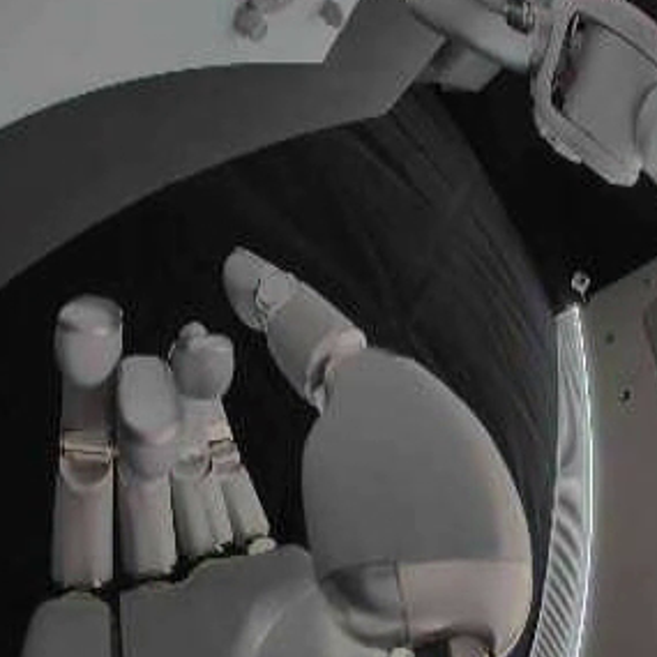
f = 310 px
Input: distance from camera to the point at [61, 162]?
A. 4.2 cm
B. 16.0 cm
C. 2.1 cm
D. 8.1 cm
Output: B
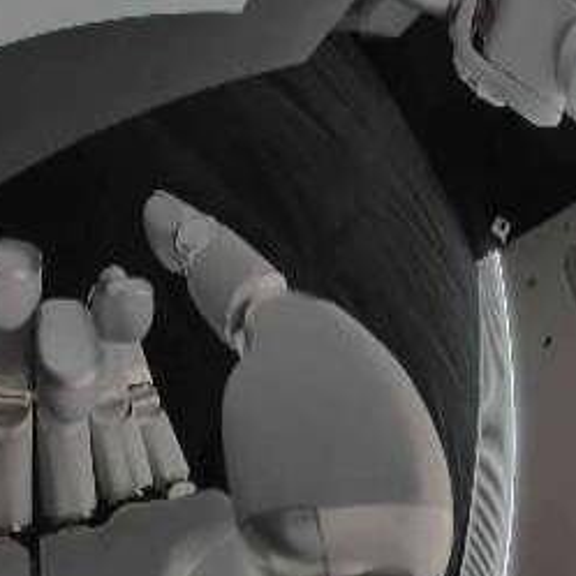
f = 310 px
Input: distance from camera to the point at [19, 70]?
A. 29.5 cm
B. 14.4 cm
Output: B
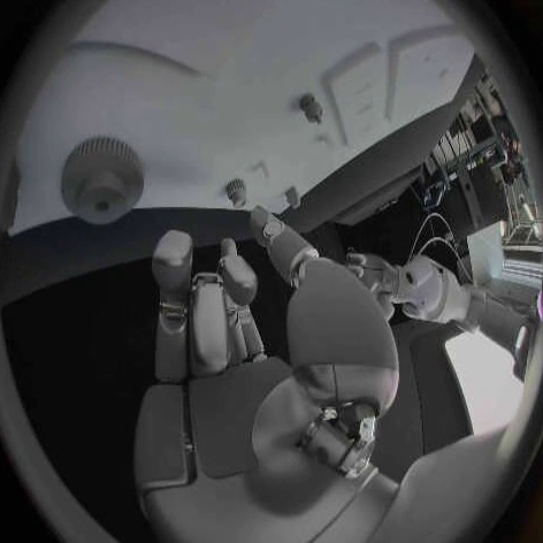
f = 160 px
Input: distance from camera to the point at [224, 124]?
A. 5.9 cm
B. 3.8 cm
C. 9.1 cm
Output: C
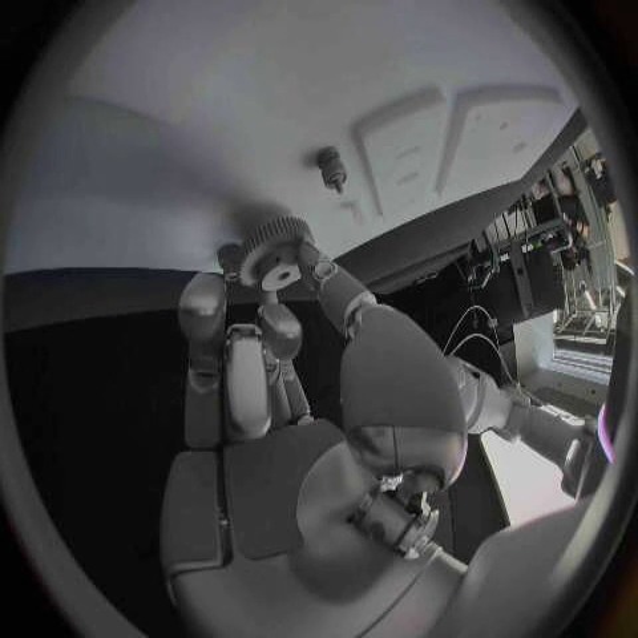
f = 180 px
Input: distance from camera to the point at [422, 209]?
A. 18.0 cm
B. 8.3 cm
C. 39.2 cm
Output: A
